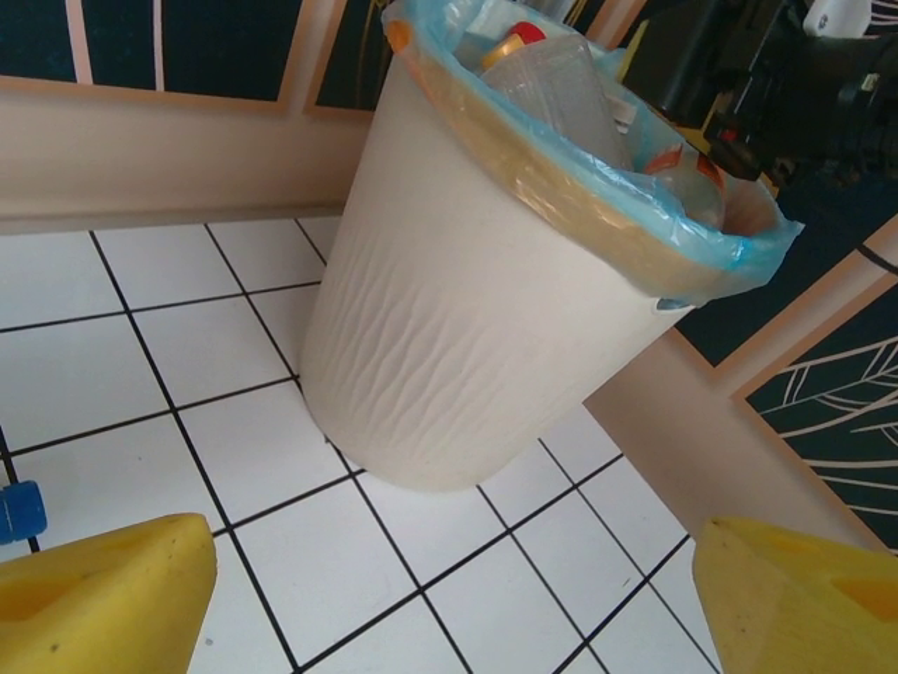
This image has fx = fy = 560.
Operator: If the blue cap at <23, 518> slid sideways at a constant speed, which way, right or left, would get it out of the photo sooner?
Robot: left
Operator: Would the blue cap at <23, 518> be on the right or left hand side of a person facing the camera head-on?
Robot: right
